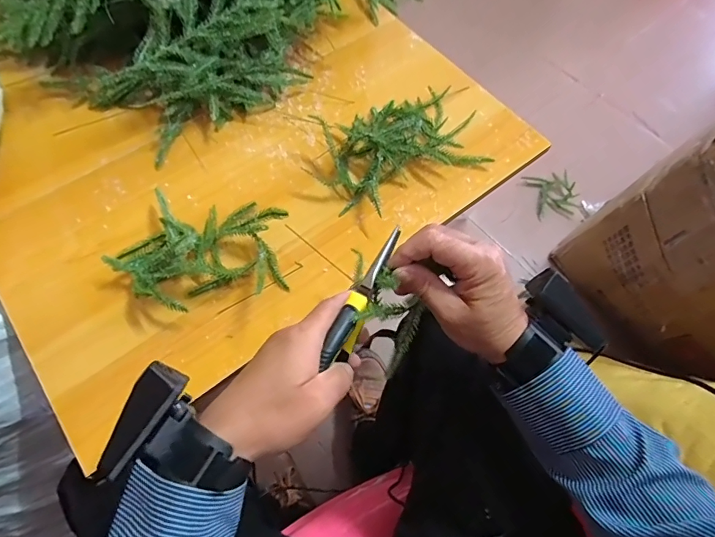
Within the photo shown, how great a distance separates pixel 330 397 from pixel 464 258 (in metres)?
0.139

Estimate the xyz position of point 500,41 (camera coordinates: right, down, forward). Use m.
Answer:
(0.582, -0.923, 1.805)

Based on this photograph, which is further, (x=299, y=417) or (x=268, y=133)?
(x=268, y=133)

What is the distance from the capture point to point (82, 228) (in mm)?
470

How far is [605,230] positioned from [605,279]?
10.2 centimetres

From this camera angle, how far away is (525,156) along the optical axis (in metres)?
0.542

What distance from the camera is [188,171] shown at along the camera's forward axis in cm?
50.7

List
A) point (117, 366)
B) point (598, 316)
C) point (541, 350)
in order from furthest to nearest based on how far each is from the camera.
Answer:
1. point (598, 316)
2. point (117, 366)
3. point (541, 350)

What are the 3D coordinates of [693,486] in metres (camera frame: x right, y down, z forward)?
(0.236, 0.153, 0.312)

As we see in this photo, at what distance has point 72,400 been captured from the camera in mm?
391

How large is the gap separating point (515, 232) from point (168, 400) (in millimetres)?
915

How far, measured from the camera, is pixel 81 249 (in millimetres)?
458

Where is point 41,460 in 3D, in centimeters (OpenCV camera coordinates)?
(-37.8, 22.9, 53.0)

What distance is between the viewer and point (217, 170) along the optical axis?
1.672 ft

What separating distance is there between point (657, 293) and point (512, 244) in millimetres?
349

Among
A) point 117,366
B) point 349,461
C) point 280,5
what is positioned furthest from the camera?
point 349,461

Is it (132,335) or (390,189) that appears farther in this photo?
(390,189)

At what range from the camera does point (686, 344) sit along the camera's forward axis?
72.7 centimetres

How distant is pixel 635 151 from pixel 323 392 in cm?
119.4

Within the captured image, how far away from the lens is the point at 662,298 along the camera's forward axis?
71.9 cm

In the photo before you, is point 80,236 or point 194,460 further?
point 80,236

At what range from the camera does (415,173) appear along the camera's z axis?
52.1cm

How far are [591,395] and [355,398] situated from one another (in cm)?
51.6
